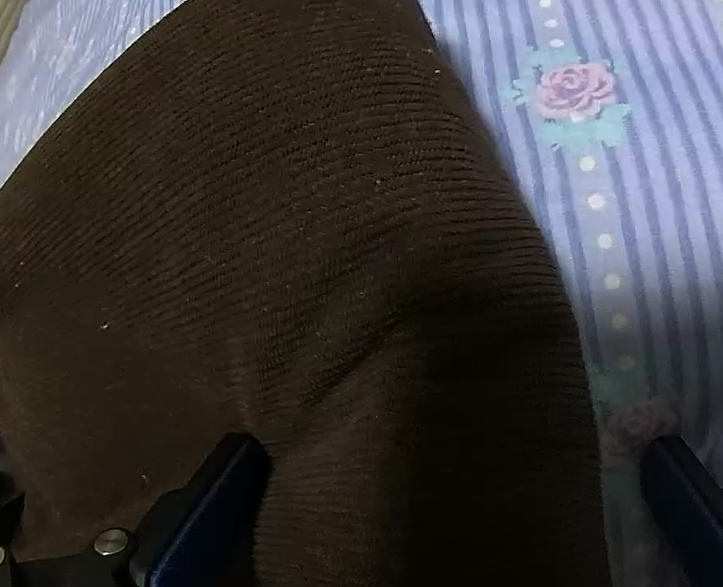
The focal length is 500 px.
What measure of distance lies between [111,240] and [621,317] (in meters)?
0.123

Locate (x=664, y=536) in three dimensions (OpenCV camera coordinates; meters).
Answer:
(0.063, 0.054, 0.084)

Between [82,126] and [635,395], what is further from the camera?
[82,126]

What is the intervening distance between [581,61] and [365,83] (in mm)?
57

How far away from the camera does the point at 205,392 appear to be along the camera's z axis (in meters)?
0.121

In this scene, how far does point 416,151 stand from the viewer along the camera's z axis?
9.2cm

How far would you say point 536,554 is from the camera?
3.05 inches

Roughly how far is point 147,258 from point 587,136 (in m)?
0.109

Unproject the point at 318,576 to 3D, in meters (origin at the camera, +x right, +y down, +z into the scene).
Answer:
(-0.011, 0.057, 0.090)

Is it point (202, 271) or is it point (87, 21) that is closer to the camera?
point (202, 271)

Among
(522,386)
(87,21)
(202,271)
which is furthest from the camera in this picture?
(87,21)

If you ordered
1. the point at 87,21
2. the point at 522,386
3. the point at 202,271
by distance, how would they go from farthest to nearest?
the point at 87,21 > the point at 202,271 > the point at 522,386

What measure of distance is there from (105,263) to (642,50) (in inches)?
5.81

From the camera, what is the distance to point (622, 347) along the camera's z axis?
0.093 meters

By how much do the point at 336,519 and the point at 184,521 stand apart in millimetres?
30

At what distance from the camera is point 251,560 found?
100 millimetres

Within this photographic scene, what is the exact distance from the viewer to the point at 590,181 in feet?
0.333

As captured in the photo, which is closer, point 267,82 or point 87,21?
point 267,82

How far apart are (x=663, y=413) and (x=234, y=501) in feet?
0.304

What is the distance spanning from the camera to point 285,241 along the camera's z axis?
0.325 feet

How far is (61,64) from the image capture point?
0.337 metres

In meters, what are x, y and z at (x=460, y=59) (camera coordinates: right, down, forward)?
(0.025, -0.065, 0.124)

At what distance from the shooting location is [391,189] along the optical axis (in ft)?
0.298
